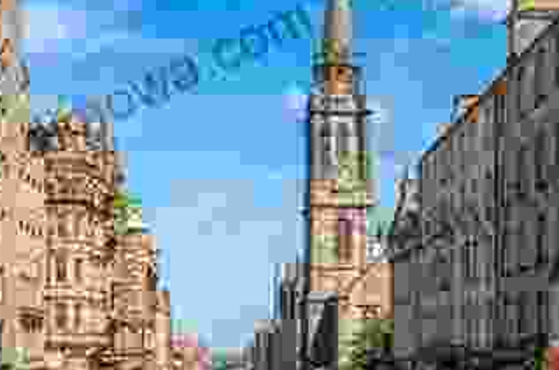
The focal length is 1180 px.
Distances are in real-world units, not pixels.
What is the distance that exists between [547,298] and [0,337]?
1255 inches

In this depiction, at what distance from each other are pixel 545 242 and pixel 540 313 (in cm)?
283

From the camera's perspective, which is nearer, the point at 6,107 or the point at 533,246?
the point at 533,246

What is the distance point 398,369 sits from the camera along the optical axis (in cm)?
7832

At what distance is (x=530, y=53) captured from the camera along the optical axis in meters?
45.4

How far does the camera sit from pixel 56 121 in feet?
254

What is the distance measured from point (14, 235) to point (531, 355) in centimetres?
3352

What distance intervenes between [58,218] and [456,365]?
31762 millimetres

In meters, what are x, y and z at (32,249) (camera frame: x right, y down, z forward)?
(-14.73, 3.90, 71.47)

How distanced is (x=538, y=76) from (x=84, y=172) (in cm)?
4170

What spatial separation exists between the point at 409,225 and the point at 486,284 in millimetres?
26331

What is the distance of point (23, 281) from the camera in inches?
2678

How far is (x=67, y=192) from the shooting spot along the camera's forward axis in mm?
77528

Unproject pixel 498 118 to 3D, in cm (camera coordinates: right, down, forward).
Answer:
(938, -285, 5060)

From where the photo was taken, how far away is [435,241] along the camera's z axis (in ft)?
217

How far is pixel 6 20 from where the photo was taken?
66.3 meters

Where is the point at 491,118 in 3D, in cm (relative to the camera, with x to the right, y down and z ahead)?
(932, -293, 5199)

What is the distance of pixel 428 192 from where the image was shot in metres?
70.2

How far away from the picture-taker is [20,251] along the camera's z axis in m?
67.4
